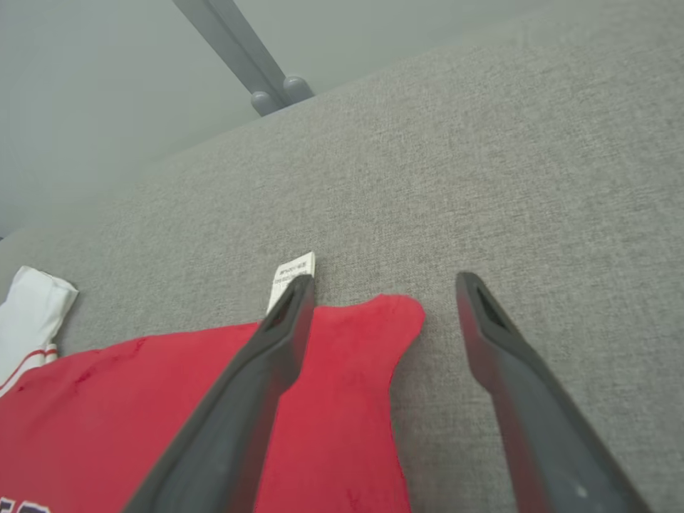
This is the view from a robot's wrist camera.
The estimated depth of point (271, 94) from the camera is 614 millimetres.
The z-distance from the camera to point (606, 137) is 150 millimetres.
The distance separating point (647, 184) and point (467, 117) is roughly 97 millimetres.
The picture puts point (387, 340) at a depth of 148 millimetres.
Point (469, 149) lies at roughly 182 millimetres from the camera.
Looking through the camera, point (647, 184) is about 132 millimetres away.
